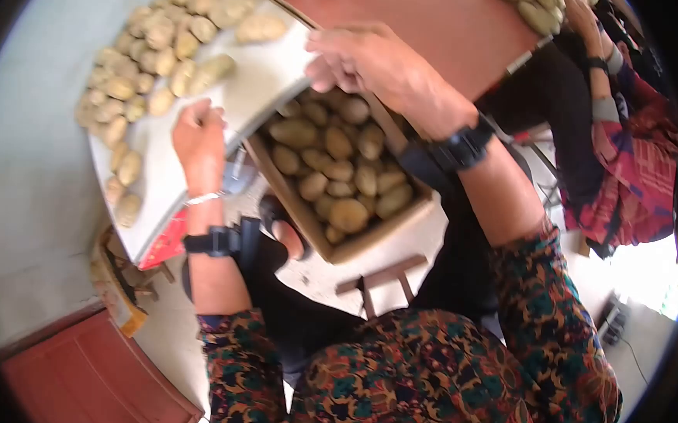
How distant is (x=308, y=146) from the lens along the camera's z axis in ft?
1.736

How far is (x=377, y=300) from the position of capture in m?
0.725

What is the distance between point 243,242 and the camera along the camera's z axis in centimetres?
29.1

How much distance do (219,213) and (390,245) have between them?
56.4 centimetres

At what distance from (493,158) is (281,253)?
1.585ft

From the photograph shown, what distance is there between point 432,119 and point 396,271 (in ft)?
2.028

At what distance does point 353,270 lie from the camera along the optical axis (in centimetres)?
73.9

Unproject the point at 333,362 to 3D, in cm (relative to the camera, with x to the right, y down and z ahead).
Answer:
(-0.4, 17.9, 24.1)

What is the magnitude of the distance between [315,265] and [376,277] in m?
0.201

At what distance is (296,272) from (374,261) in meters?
0.252

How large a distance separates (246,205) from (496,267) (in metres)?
0.707

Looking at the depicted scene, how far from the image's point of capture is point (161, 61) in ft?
0.964

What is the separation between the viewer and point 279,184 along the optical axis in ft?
1.676

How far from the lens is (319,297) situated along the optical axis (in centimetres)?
76.6

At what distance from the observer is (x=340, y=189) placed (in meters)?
0.545

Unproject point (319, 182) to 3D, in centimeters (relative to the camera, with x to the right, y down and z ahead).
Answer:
(-4.5, -6.7, 55.0)

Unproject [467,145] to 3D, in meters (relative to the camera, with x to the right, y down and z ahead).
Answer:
(0.114, -0.058, 0.183)

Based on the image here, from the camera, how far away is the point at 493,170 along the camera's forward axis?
185 millimetres
